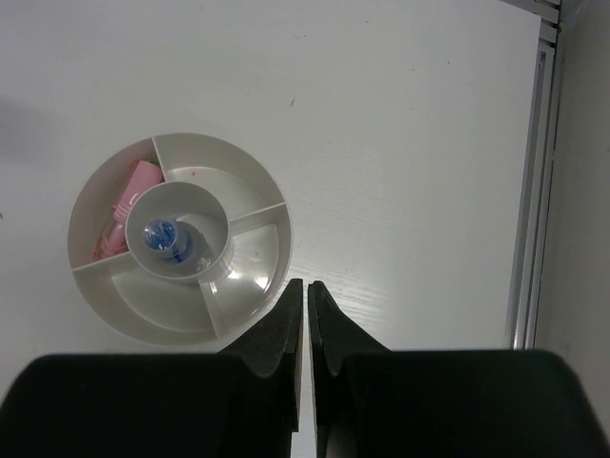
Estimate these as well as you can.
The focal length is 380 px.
Input: what is distance between the blue-capped bottle seen at (x=162, y=237) and point (x=595, y=342)
Answer in cm. Tell me briefly.
Output: About 40.7 centimetres.
Input: Say which is more distant from the camera: point (x=561, y=82) or point (x=477, y=343). Tell me briefly.
Output: Looks like point (x=561, y=82).
Input: Taking depth into account, what's the distance between point (x=295, y=20) and point (x=475, y=283) in cm? Tell me briefly.
Output: Somewhere around 33.8 centimetres.
Input: Depth-wise, point (x=429, y=205) or the blue-capped bottle seen at (x=162, y=237): which comes first? Tell me briefly.
Output: The blue-capped bottle seen at (x=162, y=237).
Input: How much farther into the scene does point (x=475, y=283) lie than point (x=91, y=252) in cm? Tell me briefly.
Output: Looks like 12.4 centimetres.
